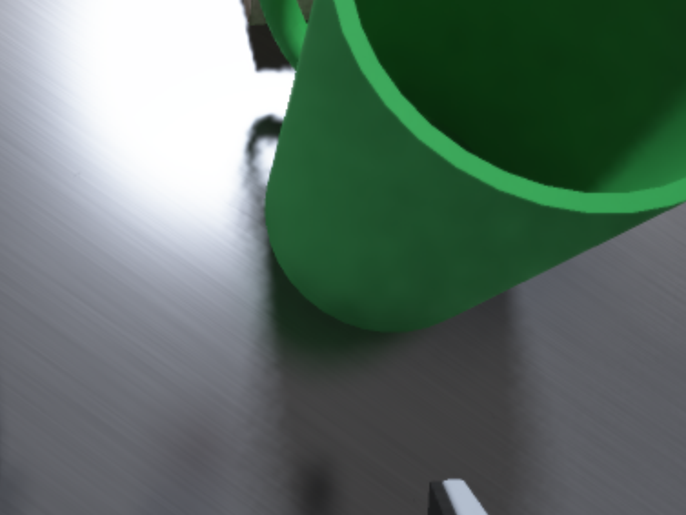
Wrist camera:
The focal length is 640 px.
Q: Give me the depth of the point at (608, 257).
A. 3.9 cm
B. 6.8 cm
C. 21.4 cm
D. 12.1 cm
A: C.
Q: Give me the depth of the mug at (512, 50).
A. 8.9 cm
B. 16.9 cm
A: B.
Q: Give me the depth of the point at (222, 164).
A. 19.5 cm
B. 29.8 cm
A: A.
